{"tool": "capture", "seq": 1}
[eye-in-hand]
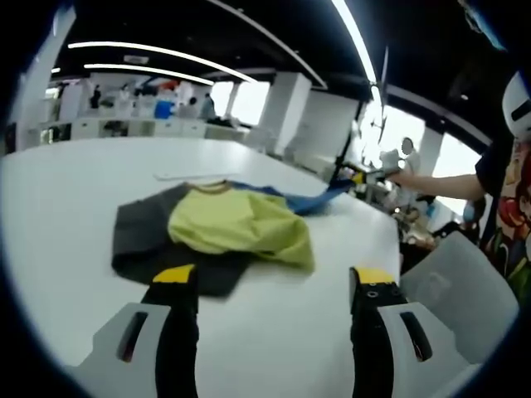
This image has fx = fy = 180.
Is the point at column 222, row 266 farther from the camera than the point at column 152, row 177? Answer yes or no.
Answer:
no
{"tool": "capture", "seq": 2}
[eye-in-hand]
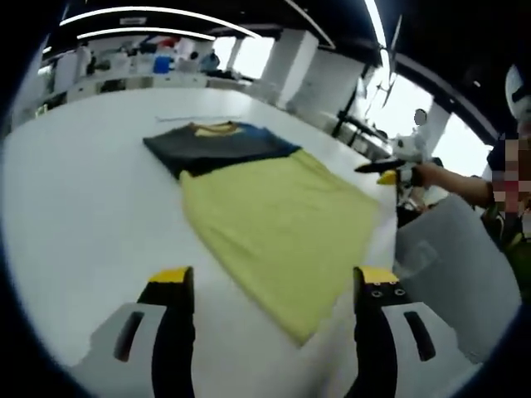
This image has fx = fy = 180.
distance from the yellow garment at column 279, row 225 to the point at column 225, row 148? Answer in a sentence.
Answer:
It's about 19.4cm.
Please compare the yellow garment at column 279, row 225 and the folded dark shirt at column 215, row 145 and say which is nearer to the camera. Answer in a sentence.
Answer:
The yellow garment is nearer the lens.
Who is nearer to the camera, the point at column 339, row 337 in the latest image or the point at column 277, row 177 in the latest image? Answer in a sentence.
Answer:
It looks like the point at column 339, row 337 in the latest image is nearer.
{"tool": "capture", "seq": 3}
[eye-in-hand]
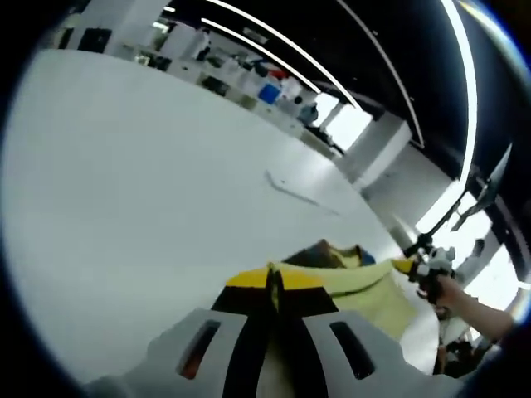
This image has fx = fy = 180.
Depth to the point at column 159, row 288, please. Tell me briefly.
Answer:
About 9.0cm from the camera.
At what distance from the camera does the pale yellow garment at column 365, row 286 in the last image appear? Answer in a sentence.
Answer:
It's about 20.6cm away.
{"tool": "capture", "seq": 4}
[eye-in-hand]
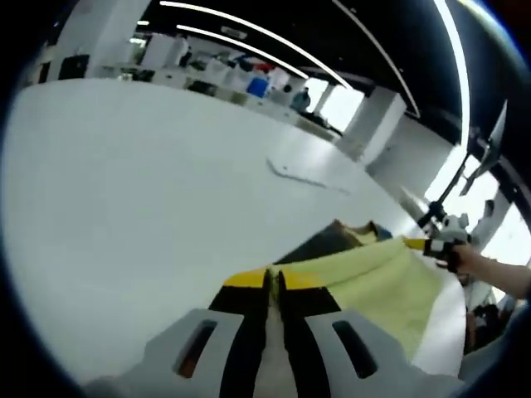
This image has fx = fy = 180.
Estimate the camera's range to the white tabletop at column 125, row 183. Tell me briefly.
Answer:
Around 13.1cm.
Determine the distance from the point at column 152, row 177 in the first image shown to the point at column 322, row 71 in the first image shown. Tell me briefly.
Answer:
About 470.3cm apart.
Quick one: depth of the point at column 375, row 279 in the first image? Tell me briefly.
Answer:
Looks like 8.4cm.
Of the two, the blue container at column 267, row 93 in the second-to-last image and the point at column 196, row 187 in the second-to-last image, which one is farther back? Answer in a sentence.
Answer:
The blue container at column 267, row 93 in the second-to-last image is more distant.
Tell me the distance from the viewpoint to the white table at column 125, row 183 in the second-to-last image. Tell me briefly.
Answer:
12.8cm from the camera.
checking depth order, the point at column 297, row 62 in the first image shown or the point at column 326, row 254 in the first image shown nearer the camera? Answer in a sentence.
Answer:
The point at column 326, row 254 in the first image shown is closer.
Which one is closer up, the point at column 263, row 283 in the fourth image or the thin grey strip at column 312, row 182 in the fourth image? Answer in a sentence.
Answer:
It looks like the point at column 263, row 283 in the fourth image is nearer.
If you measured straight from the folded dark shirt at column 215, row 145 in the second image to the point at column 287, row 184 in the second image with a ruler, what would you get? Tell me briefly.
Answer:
About 15.8cm apart.
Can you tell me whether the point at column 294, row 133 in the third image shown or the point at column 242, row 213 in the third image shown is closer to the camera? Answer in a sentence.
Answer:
The point at column 242, row 213 in the third image shown is nearer the lens.
